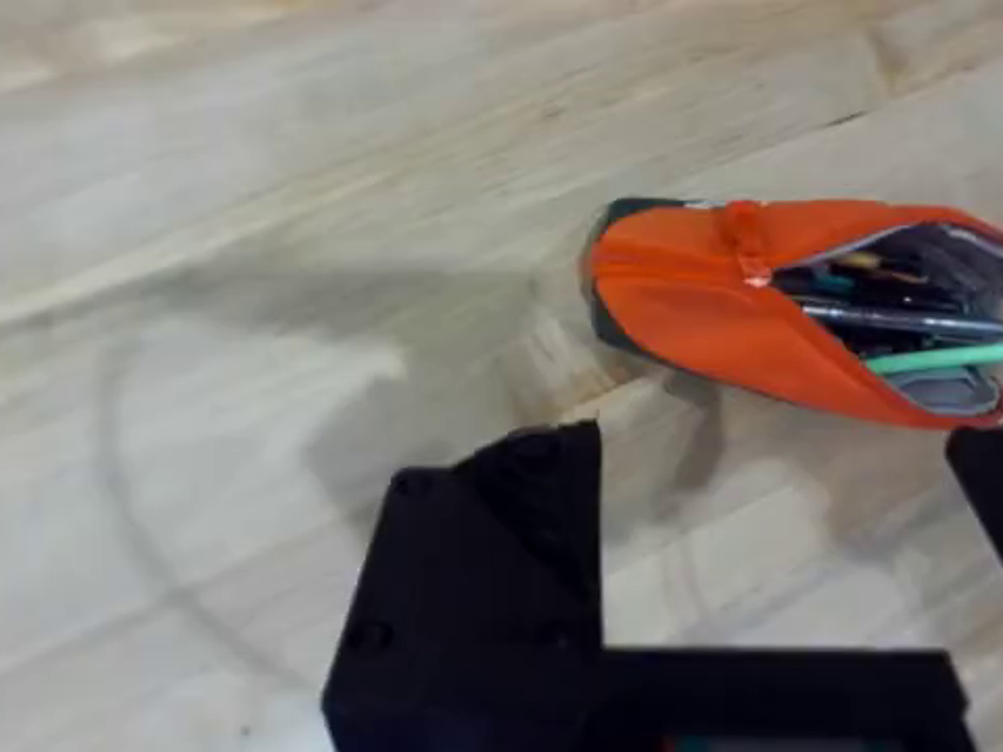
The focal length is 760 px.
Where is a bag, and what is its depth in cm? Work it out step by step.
Pixel: (703, 314)
Opposite edges: (794, 401), (821, 202)
Span in the image = √((821 - 794)² + (401 - 202)²) = 201 px
Actual span ≈ 9.4 cm
Distance from the camera = focal length × actual span / span in the image = 760 × 9.4 / 201 = 35.5 cm
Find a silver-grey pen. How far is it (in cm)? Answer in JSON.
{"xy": [905, 322], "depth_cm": 40.0}
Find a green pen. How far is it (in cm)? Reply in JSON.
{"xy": [947, 362], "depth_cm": 40.9}
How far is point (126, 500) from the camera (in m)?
0.347
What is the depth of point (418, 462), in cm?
38.2
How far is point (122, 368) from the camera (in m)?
0.345
